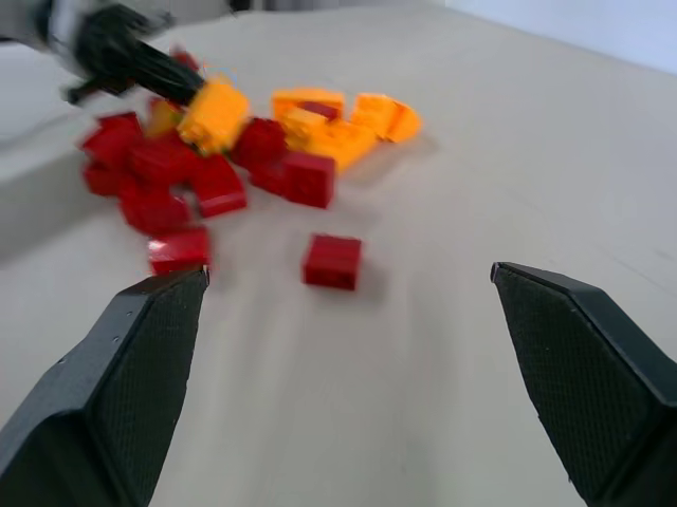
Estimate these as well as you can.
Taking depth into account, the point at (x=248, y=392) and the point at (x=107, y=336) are 0.127 metres apart.
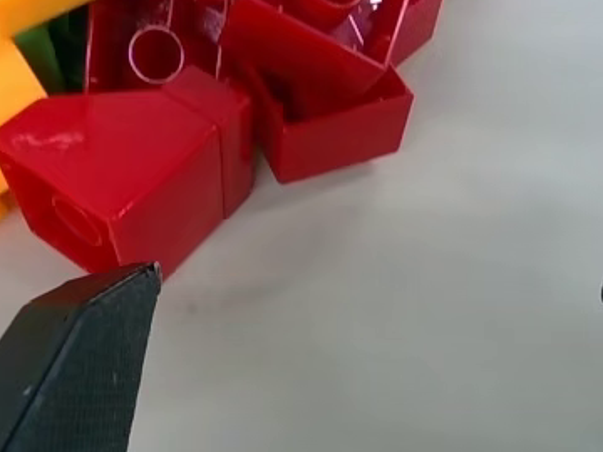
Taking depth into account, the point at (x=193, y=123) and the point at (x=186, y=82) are 0.011 metres apart.
